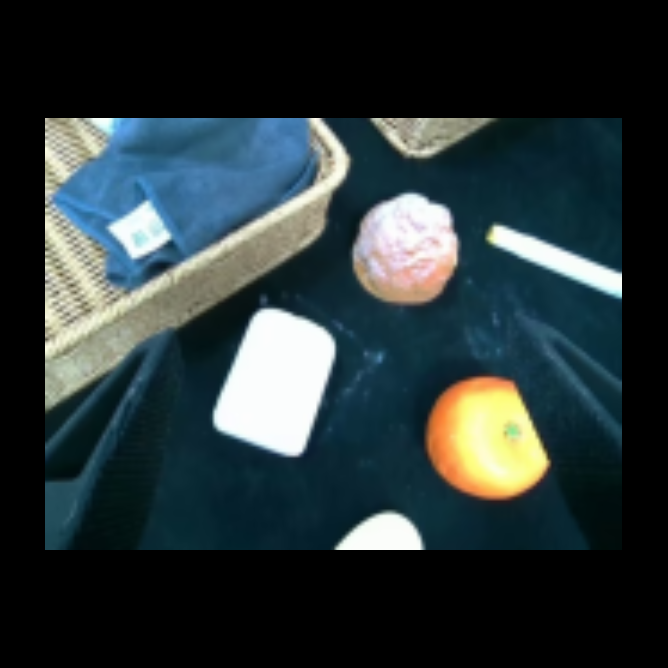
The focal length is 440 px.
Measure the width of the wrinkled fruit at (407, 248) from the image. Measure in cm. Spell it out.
Seven centimetres
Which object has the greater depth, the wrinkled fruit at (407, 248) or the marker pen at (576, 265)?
The marker pen
